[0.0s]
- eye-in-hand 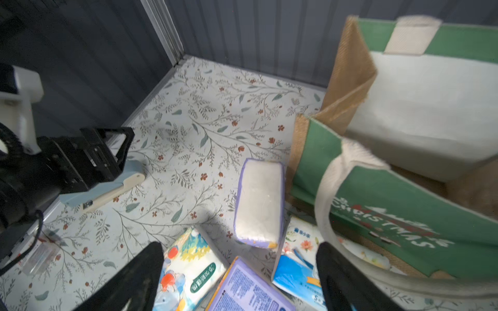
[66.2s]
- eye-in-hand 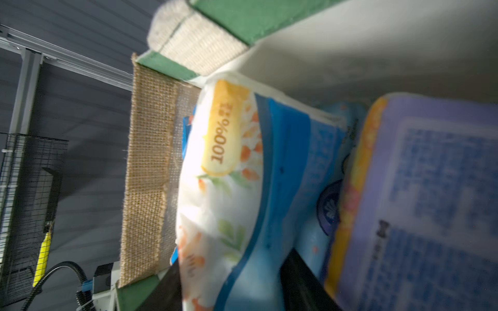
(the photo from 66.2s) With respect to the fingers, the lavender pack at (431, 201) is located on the right.
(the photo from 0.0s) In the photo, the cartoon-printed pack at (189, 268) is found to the left of the gripper.
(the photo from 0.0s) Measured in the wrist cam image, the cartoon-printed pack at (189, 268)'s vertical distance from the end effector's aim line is 18 cm down.
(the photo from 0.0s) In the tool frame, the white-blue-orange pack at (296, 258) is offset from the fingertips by 8 cm right, 14 cm down and 9 cm forward.
